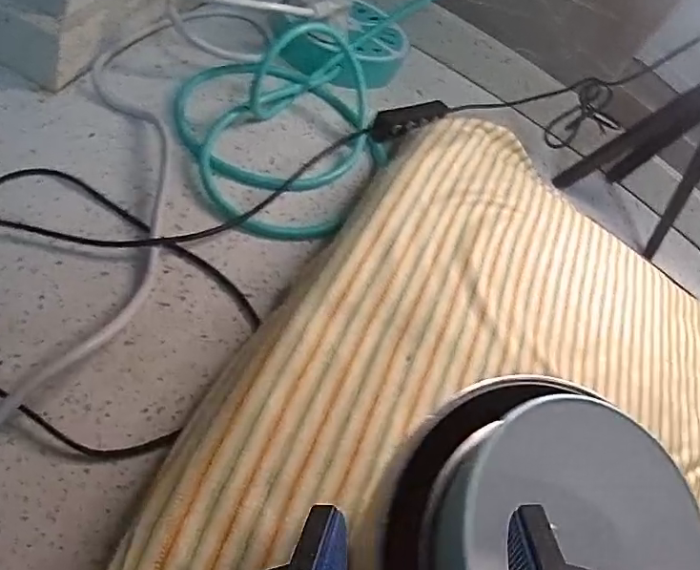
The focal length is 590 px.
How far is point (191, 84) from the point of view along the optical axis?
381 millimetres

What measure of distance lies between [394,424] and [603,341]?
0.541ft

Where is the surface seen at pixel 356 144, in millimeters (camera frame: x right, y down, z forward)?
(3, -96, 394)

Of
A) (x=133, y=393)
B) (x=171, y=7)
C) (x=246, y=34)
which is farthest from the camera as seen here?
(x=246, y=34)

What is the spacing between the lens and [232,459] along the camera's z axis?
0.719ft

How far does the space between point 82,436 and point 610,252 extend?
0.367m

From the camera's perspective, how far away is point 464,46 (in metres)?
0.523

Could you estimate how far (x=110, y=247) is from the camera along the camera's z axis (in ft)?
0.936

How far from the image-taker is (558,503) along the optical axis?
0.525 feet

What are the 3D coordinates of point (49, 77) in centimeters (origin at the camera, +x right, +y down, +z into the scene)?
(-20.2, -14.3, 33.8)

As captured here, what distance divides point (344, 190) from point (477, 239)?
0.093m

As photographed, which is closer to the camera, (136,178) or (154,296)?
(154,296)

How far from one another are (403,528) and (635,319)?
0.281 metres

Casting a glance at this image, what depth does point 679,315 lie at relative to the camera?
0.399 metres

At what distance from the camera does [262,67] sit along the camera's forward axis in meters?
0.340

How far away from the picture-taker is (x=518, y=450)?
0.539 feet

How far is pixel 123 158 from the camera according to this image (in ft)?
1.085

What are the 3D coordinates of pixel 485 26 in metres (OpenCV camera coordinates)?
(0.121, -0.251, 0.514)

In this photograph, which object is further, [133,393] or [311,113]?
[311,113]

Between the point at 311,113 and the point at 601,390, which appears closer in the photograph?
the point at 601,390

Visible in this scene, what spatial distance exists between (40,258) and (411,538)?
232 millimetres

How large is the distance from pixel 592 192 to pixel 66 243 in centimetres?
44.2

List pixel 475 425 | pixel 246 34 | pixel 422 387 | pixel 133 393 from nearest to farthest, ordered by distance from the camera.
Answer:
pixel 475 425
pixel 133 393
pixel 422 387
pixel 246 34
